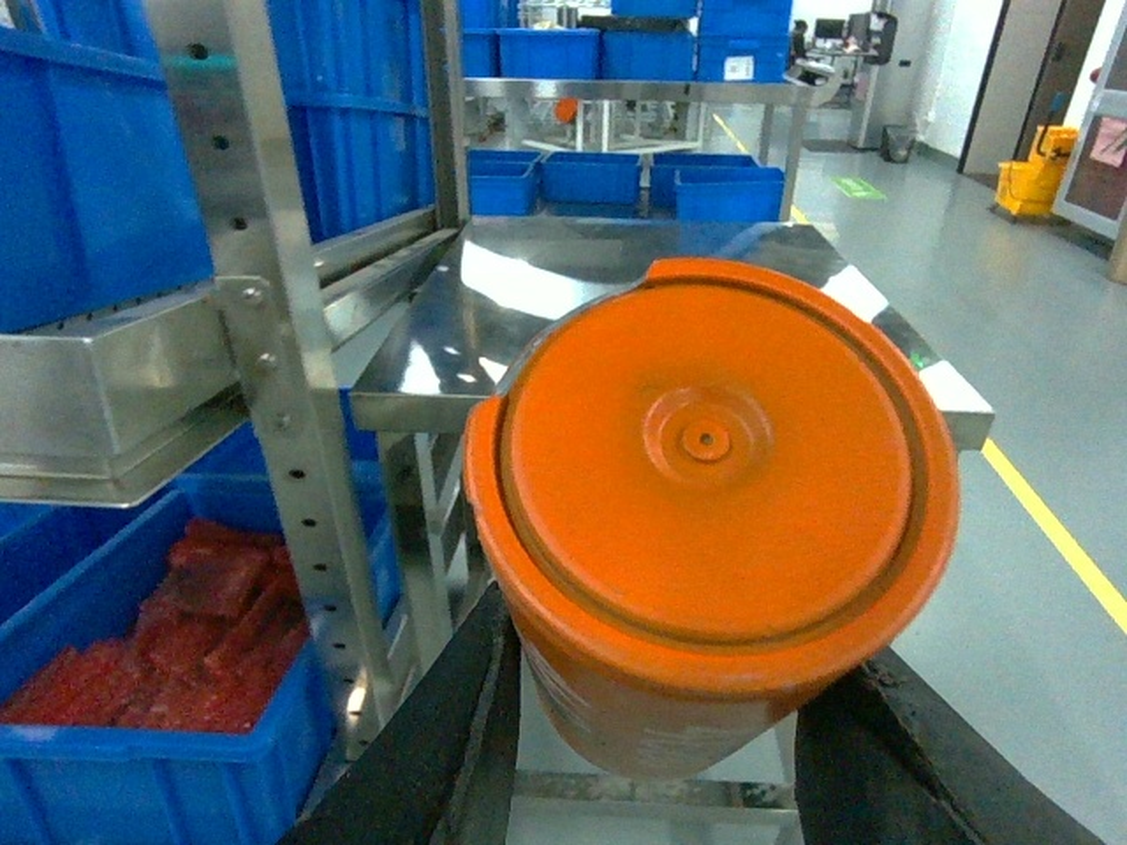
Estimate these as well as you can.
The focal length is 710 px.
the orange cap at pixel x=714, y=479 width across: 4.1 centimetres
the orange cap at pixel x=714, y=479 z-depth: 6.4 centimetres
